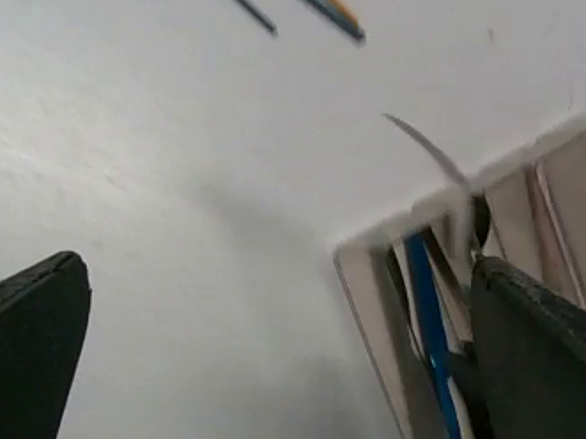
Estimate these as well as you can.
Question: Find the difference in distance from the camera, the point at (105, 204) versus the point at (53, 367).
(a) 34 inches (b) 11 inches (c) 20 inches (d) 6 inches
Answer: b

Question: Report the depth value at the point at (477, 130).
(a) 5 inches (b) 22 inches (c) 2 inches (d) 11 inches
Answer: b

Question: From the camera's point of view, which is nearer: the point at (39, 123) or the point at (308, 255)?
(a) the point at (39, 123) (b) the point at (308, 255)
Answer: a

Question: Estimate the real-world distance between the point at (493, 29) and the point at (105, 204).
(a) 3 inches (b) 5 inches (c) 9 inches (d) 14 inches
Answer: d

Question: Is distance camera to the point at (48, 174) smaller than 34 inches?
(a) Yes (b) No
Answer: a

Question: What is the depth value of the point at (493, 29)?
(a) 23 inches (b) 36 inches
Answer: a

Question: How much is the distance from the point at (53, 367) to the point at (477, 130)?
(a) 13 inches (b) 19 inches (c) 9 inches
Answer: b

